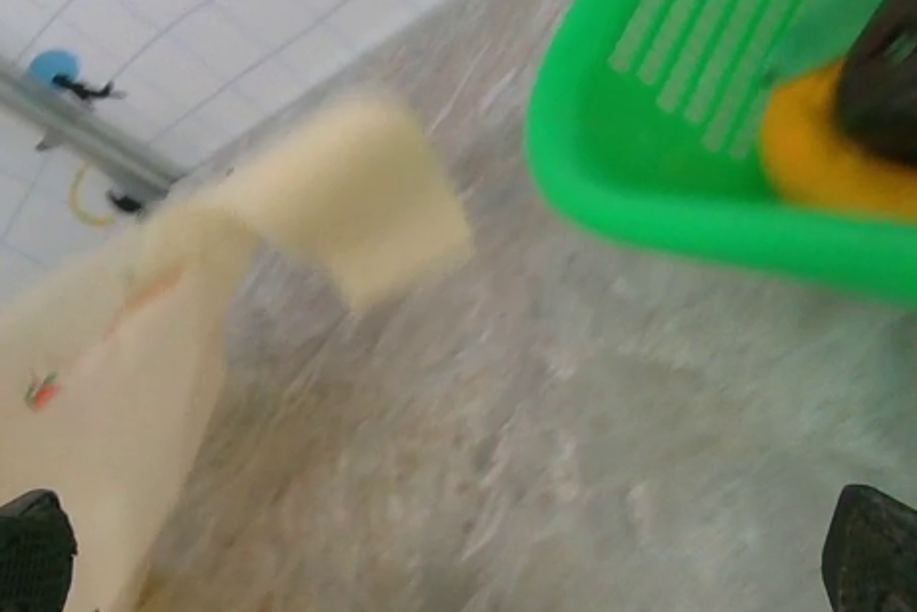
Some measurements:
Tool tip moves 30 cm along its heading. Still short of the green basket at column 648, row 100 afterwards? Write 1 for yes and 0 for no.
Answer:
0
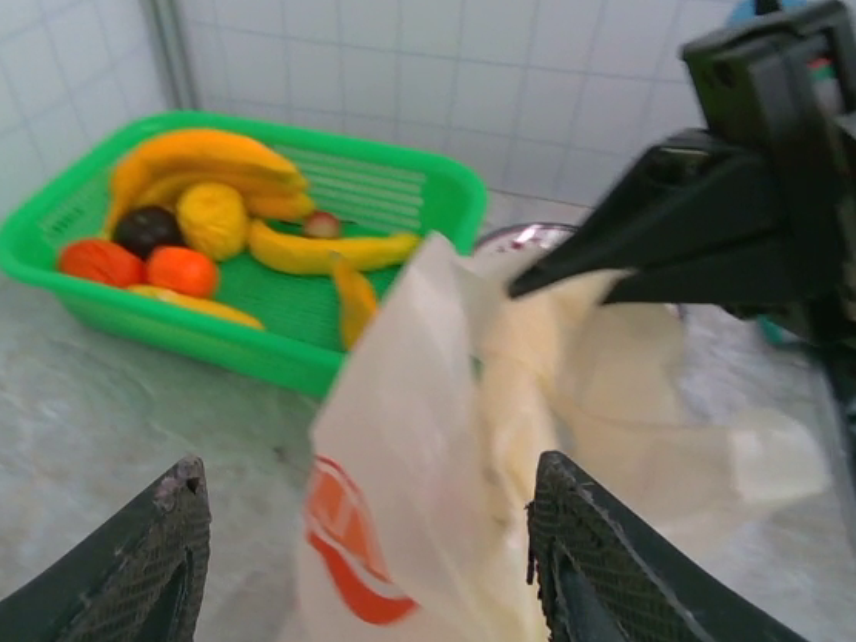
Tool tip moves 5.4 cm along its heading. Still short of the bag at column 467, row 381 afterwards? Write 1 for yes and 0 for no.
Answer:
1
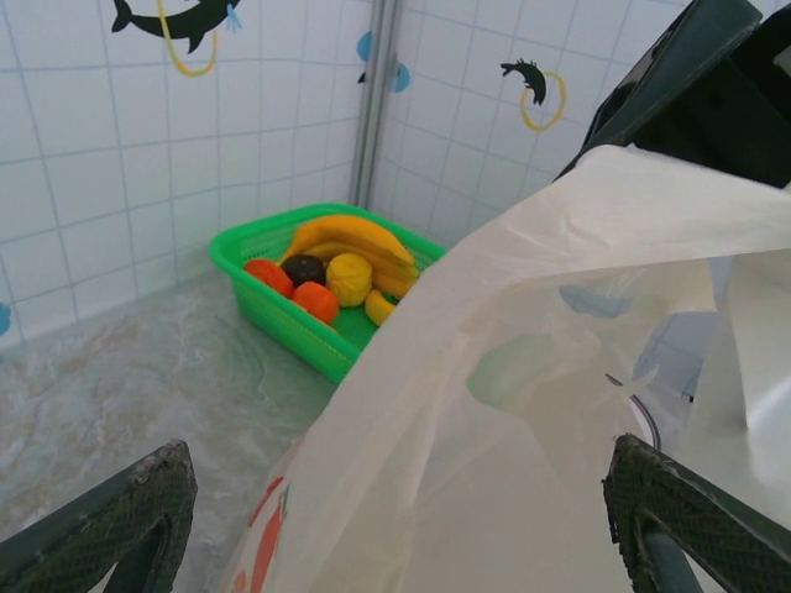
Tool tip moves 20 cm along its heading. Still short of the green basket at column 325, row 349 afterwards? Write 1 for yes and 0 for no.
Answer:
1
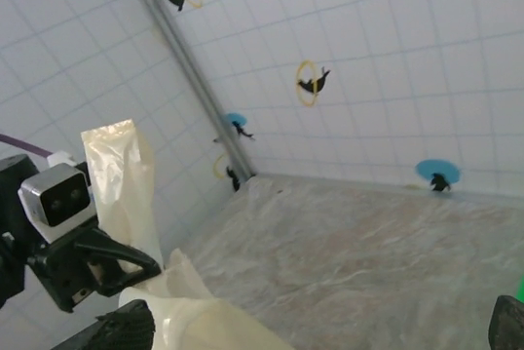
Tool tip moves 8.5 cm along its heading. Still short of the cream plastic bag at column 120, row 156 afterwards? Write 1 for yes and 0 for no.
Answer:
1
